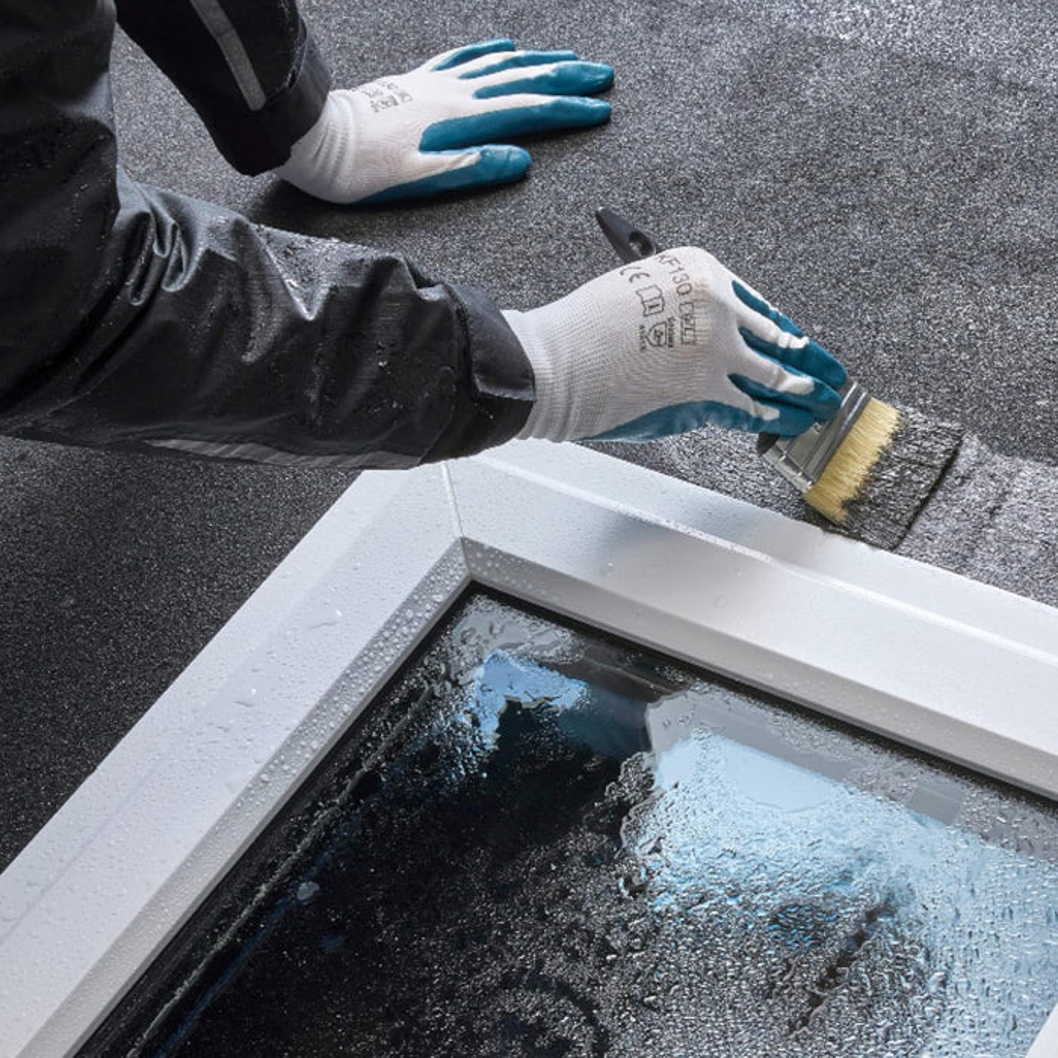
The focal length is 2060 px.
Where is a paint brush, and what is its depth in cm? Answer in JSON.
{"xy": [847, 448], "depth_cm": 114.4}
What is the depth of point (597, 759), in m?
1.059
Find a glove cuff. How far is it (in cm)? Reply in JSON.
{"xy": [561, 369], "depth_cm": 107.9}
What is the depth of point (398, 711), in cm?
109.2
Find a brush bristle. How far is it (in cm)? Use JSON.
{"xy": [854, 461], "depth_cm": 114.4}
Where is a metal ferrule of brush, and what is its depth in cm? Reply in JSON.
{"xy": [813, 442], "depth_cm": 114.3}
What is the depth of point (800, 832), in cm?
101.9
